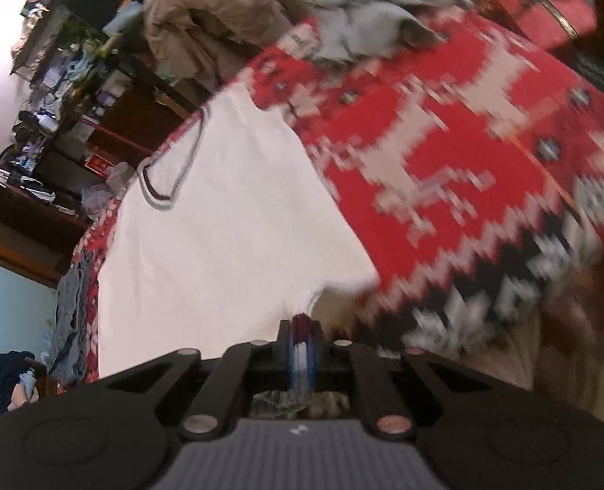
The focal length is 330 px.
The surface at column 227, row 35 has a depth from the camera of 102.3 centimeters.
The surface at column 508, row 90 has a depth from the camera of 21.8 centimeters.
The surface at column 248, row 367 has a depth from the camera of 8.3 centimeters.
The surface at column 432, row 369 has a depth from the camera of 7.8 centimeters.
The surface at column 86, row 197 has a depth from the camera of 197.8 centimeters.
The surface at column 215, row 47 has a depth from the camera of 103.2 centimeters.
